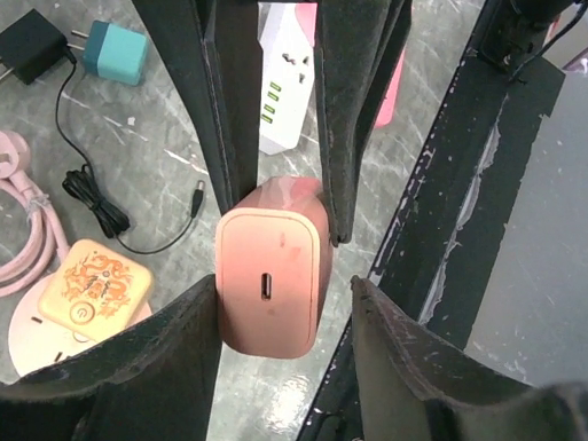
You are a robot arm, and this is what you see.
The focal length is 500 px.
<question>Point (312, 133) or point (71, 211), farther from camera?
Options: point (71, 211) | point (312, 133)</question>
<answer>point (312, 133)</answer>
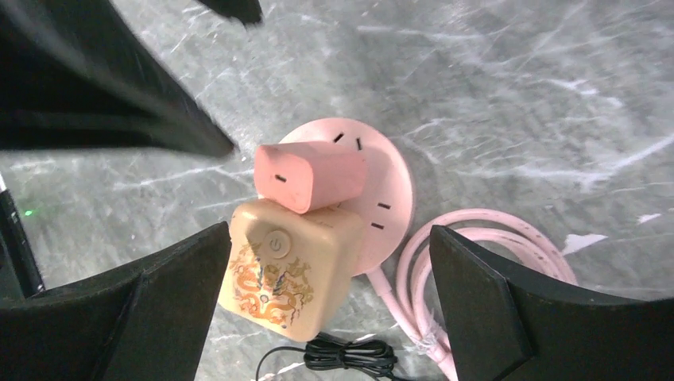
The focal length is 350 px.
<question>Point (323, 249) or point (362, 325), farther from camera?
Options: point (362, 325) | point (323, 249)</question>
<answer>point (362, 325)</answer>
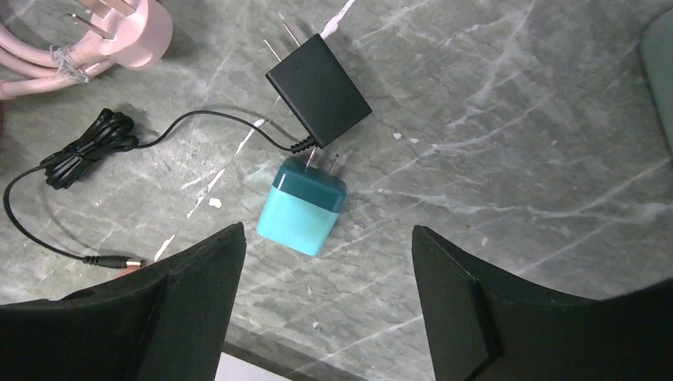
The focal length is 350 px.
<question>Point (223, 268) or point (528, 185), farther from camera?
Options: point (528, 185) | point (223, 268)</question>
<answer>point (528, 185)</answer>
